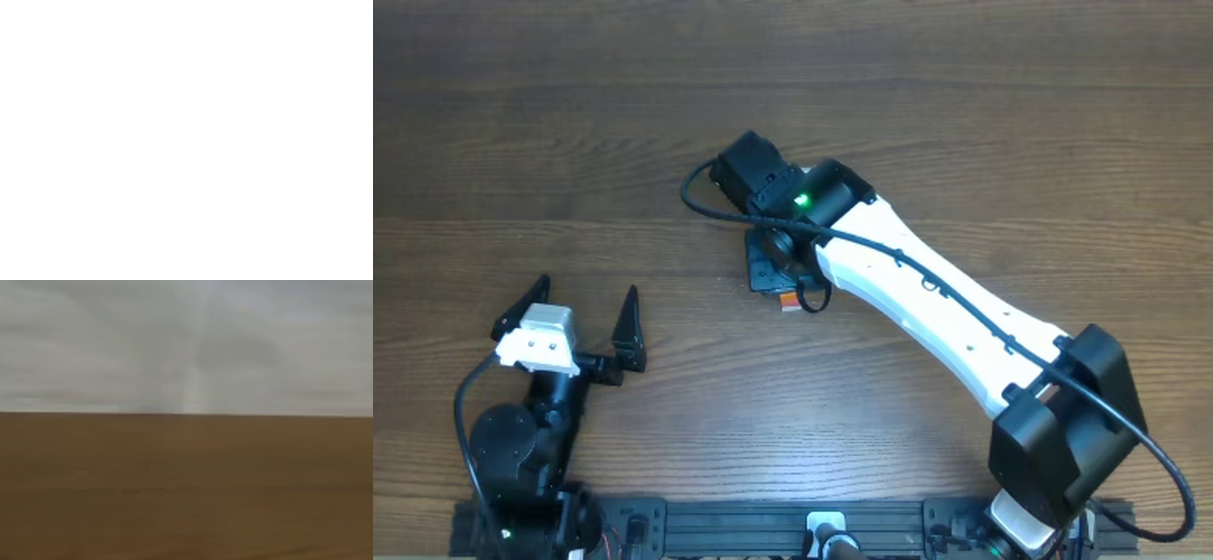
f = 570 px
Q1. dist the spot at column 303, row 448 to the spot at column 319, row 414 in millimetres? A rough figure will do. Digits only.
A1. 113

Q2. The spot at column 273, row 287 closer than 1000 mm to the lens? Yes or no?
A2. Yes

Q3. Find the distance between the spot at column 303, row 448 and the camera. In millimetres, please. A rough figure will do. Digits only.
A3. 658

